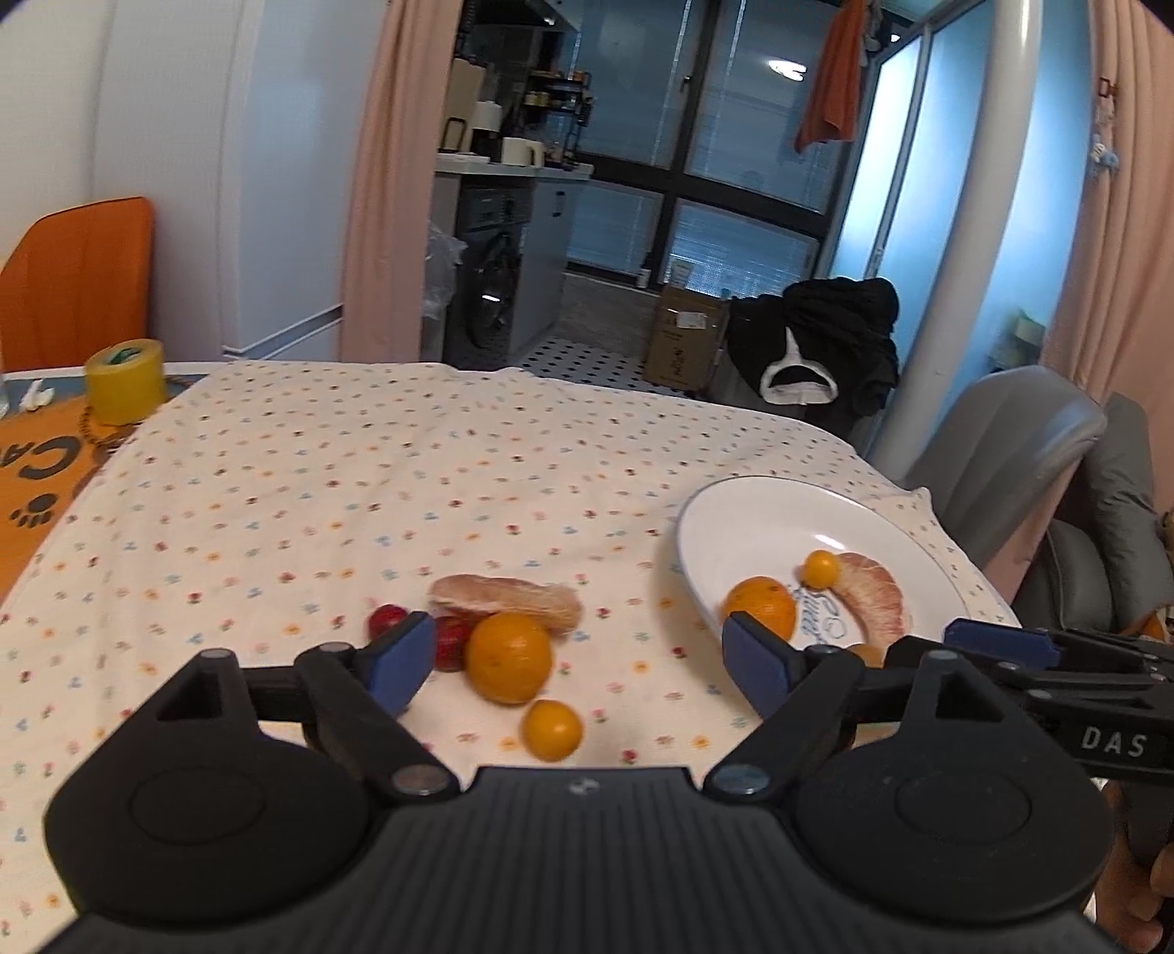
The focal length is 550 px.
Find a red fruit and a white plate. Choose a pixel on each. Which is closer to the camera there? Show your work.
Red fruit: pixel (454, 630), depth ≈ 23.8 cm
White plate: pixel (739, 528), depth ≈ 35.1 cm
Depths: 23.8 < 35.1
Closer to the camera: red fruit
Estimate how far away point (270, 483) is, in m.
0.323
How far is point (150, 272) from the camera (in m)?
0.739
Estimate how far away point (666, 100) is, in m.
2.214
